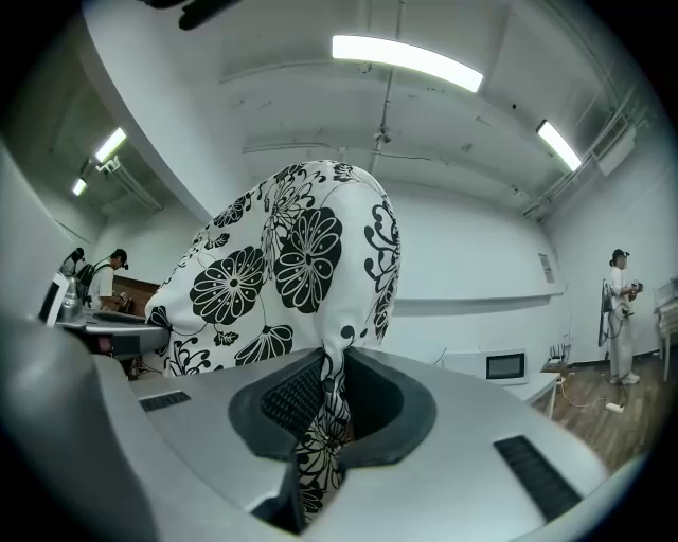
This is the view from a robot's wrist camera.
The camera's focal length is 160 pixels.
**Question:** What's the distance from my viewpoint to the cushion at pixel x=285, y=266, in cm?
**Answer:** I'd estimate 12.7 centimetres.

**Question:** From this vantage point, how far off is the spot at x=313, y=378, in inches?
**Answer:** About 3.1 inches.

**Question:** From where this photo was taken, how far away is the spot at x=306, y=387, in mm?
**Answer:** Depth: 74 millimetres.

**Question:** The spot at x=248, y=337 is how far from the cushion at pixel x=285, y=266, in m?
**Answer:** 0.081 metres

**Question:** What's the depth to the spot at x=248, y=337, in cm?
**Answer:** It's 13.5 centimetres away.

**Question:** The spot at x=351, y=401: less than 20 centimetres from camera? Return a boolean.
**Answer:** True

